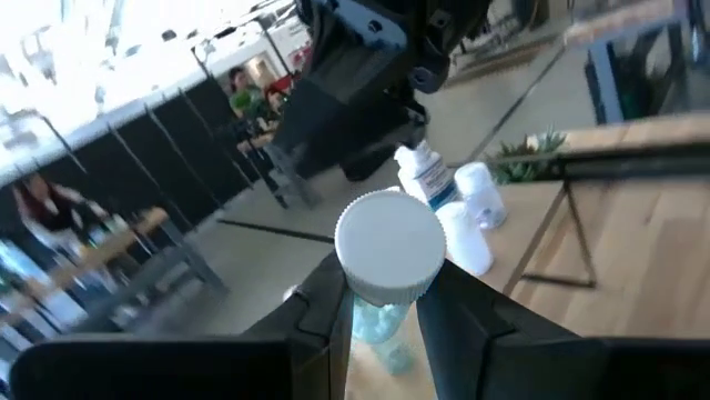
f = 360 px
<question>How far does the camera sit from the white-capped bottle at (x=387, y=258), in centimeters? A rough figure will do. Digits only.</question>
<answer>8</answer>
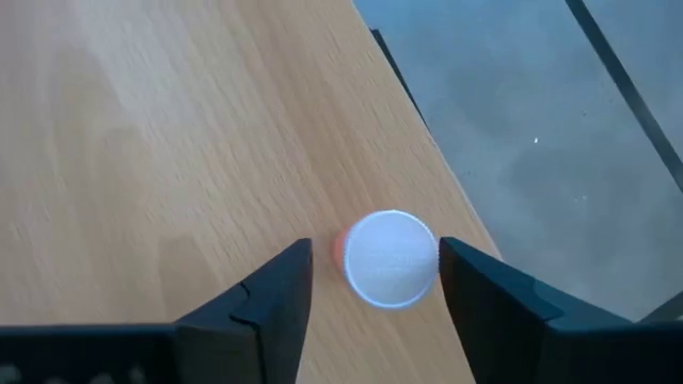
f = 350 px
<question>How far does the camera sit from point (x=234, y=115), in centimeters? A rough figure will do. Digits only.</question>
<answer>15</answer>
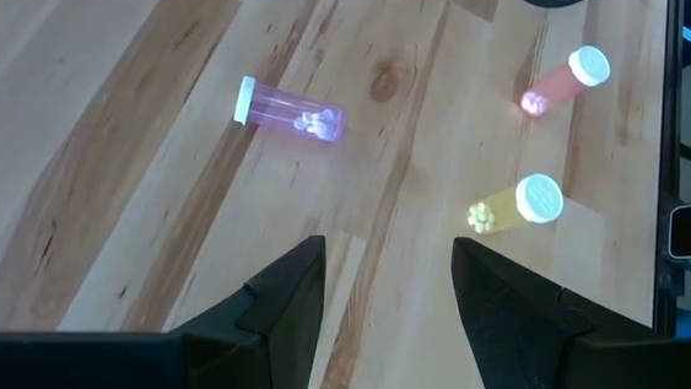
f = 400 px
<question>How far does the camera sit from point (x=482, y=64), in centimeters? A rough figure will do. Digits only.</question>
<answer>31</answer>
